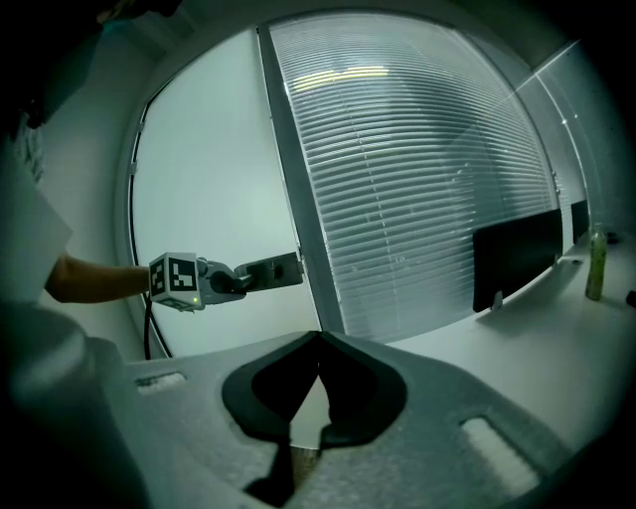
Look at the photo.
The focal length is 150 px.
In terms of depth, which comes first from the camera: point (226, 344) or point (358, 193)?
Point (358, 193)

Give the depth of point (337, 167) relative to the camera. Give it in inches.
Approximately 13.5 inches

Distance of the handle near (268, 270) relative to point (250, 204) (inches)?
Approximately 7.5 inches

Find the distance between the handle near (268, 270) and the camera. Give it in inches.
Approximately 13.6 inches

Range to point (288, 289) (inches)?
Approximately 15.5 inches

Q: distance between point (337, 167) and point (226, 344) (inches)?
Approximately 26.5 inches

